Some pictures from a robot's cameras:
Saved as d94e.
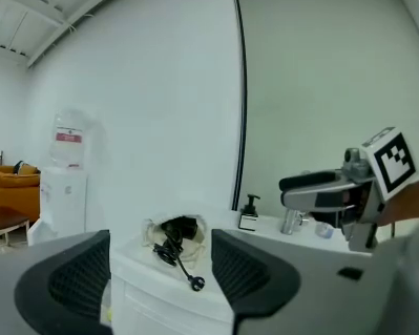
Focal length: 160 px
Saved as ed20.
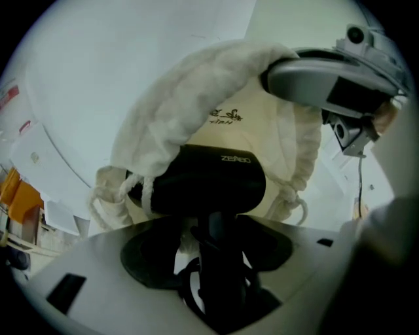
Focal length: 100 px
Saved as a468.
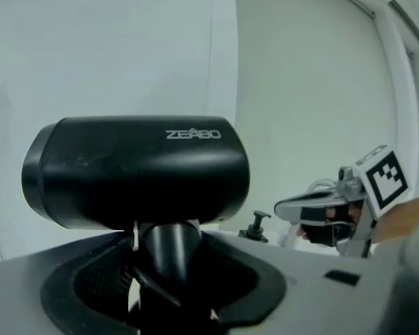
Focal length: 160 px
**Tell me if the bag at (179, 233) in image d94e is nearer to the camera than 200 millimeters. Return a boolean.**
False

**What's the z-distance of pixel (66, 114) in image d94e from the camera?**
Estimated at 818 millimeters.

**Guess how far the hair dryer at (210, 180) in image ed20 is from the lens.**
Its depth is about 82 millimeters.

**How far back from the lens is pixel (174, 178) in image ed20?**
The camera is 79 millimeters from pixel (174, 178) in image ed20.

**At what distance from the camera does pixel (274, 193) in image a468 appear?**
Close to 778 millimeters.

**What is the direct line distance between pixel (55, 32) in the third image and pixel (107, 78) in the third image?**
Roughly 398 millimeters.

